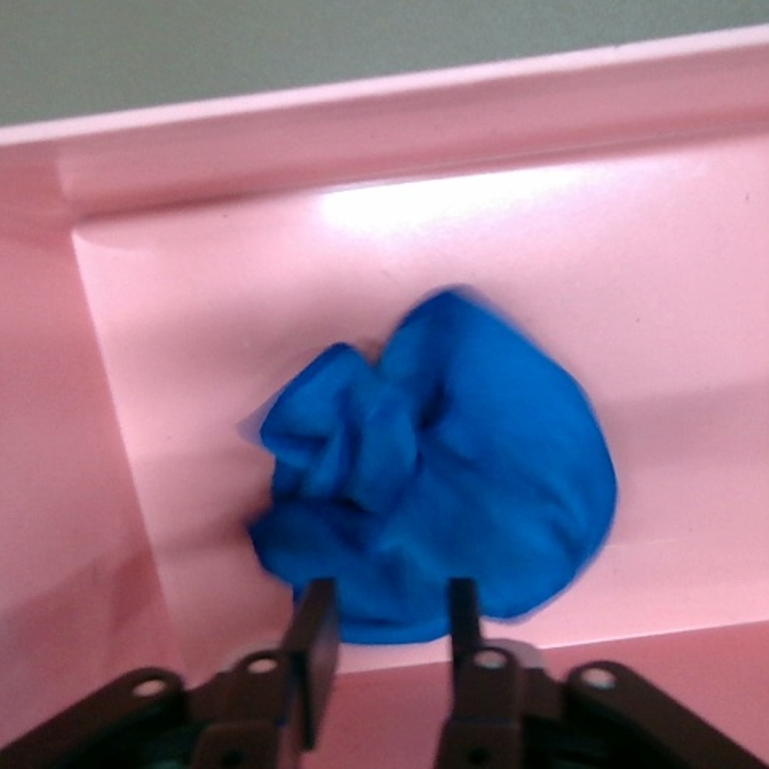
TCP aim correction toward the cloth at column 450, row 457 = 1.9 centimeters to the right; 2.4 centimeters up
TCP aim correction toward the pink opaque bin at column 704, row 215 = 11.9 centimeters to the right; 11.7 centimeters up
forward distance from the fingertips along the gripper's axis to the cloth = 7.7 centimeters
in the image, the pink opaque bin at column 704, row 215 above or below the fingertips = above
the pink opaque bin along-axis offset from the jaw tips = 9.1 centimeters
